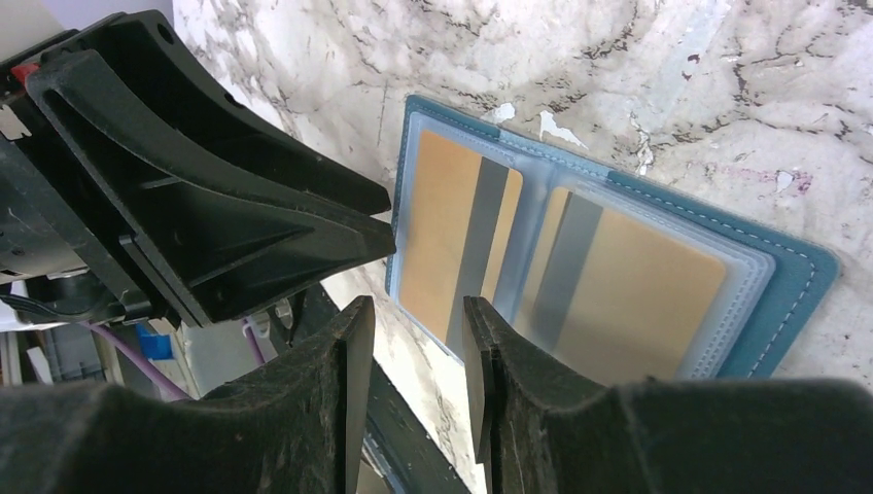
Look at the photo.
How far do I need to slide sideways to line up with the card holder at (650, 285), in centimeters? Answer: 6.6 to the right
